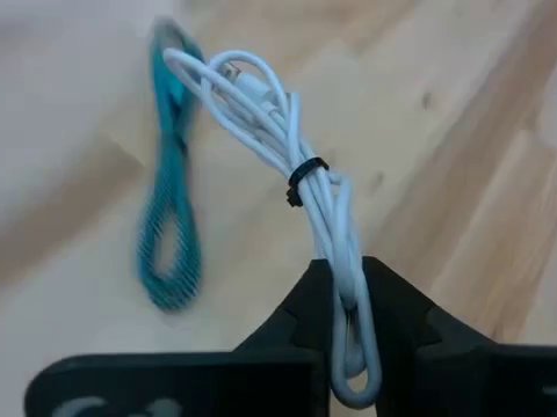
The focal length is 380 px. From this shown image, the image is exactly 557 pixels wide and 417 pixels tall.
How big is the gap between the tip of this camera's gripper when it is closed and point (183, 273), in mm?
72

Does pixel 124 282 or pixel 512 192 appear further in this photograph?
pixel 512 192

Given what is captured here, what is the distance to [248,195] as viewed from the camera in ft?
0.584

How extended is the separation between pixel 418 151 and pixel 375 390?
0.158m

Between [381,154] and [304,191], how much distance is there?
10.6cm

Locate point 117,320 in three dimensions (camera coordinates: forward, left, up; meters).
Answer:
(0.144, 0.060, -0.042)

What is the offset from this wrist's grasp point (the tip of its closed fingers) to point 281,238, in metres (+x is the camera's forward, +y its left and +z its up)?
(0.061, 0.017, 0.007)

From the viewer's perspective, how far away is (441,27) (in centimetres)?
27.0

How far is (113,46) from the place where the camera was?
0.212 meters

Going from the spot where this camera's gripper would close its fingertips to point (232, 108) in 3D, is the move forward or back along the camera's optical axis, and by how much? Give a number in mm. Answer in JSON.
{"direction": "forward", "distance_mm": 23}

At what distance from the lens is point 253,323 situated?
0.150 meters

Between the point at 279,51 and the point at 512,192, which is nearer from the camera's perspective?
the point at 512,192

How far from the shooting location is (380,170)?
0.196 m

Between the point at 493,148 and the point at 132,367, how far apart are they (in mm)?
235

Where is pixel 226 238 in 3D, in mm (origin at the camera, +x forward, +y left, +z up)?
(166, 22, -13)

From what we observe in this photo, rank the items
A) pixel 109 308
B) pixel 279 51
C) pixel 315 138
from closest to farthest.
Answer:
pixel 109 308
pixel 315 138
pixel 279 51

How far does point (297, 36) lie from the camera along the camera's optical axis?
24.0cm

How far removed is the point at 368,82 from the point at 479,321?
0.149 meters

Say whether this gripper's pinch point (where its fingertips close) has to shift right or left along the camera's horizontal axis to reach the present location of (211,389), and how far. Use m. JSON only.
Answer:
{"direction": "left", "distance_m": 0.025}

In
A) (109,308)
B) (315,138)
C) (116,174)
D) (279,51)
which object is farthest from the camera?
(279,51)

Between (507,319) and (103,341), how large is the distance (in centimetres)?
17.0

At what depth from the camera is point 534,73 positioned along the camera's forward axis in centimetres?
25.9

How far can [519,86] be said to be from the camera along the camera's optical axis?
0.250 m

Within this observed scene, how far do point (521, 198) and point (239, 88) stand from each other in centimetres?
16.8

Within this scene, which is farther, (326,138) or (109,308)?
(326,138)

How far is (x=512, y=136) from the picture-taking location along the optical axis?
0.224 m

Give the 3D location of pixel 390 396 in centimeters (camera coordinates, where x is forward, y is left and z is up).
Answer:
(7.6, -2.3, -3.9)
